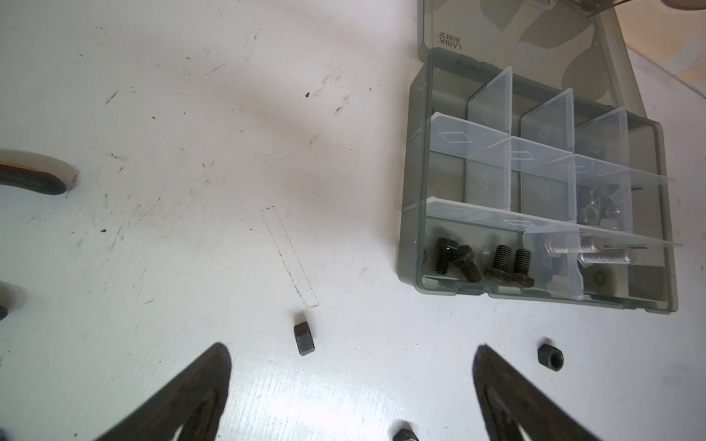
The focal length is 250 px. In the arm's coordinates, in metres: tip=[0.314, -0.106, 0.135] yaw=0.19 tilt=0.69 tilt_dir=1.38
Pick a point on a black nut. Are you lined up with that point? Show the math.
Black nut: at (550, 357)
Where the gripper would land, going straight down: (310, 307)
Error right in the image ≈ 0.244 m
Error up in the image ≈ -0.055 m
Image right, in the arm's axes = (cos(yaw), sin(yaw)) = (cos(0.19), sin(0.19)) = (0.982, 0.189)
Image up, in the arm's axes = (-sin(yaw), cos(yaw)) = (-0.189, 0.982)
Move = error right × image right + error up × image up = 0.244 × (0.982, 0.189) + (-0.055) × (-0.189, 0.982) = (0.250, -0.008) m
Goal = tip + move = (0.314, -0.106) + (0.250, -0.008) = (0.564, -0.114) m
Distance to move = √(0.250² + (-0.008)²) = 0.250 m
Lined up (within 0.02 m)? 0.250 ≥ 0.02, so no
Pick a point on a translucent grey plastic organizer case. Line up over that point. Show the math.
Translucent grey plastic organizer case: at (481, 127)
Where the gripper would land, going straight down: (310, 307)
Error right in the image ≈ 0.131 m
Error up in the image ≈ 0.139 m
Image right, in the arm's axes = (cos(yaw), sin(yaw)) = (cos(0.19), sin(0.19)) = (0.982, 0.189)
Image up, in the arm's axes = (-sin(yaw), cos(yaw)) = (-0.189, 0.982)
Move = error right × image right + error up × image up = 0.131 × (0.982, 0.189) + 0.139 × (-0.189, 0.982) = (0.102, 0.161) m
Goal = tip + move = (0.314, -0.106) + (0.102, 0.161) = (0.416, 0.055) m
Distance to move = √(0.102² + 0.161²) = 0.191 m
Lined up already (within 0.02 m)? 0.191 ≥ 0.02, so no
